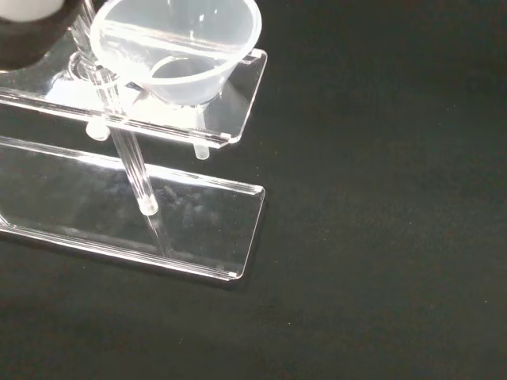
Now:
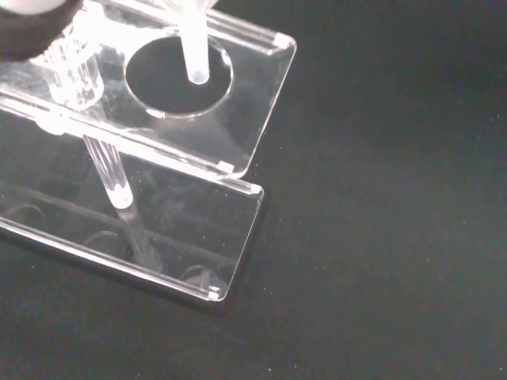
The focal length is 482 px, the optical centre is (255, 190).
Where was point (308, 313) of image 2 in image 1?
[313, 280]
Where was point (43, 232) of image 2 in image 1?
[88, 241]
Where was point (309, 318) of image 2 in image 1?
[314, 284]
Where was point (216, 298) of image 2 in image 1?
[235, 276]
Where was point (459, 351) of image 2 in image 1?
[444, 296]
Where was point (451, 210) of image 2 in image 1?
[423, 186]
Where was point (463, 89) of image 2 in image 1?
[421, 89]
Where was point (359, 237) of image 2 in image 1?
[348, 215]
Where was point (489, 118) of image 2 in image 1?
[446, 110]
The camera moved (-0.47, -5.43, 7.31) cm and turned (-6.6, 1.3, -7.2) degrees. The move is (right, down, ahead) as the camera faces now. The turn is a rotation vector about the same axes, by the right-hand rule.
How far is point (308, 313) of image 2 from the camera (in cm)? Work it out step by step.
In image 1: (313, 280)
Lens distortion: small
With the camera's turn undone = (313, 280) rotated by (6.6, -1.3, 7.2) degrees = (293, 229)
Disparity in y = 229 - 313 = -84 px
Pixels from centre = 229 - 190 = 39 px
Depth = (focal length × move down - pixels from centre × move ahead) / disparity = (482 × (-5.43) - 39 × 7.31) / (-84) = (-2617.26 - 285.09) / (-84) = -2902.35 / (-84) = 34.6 cm
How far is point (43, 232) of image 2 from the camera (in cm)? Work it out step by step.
In image 1: (88, 241)
Lens distortion: small
With the camera's turn undone = (88, 241) rotated by (6.6, -1.3, 7.2) degrees = (75, 164)
Disparity in y = 164 - 232 = -68 px
Pixels from centre = 164 - 190 = -26 px
Depth = (focal length × move down - pixels from centre × move ahead) / disparity = (482 × (-5.43) - (-26) × 7.31) / (-68) = (-2617.26 - (-190.06)) / (-68) = -2427.2 / (-68) = 35.7 cm
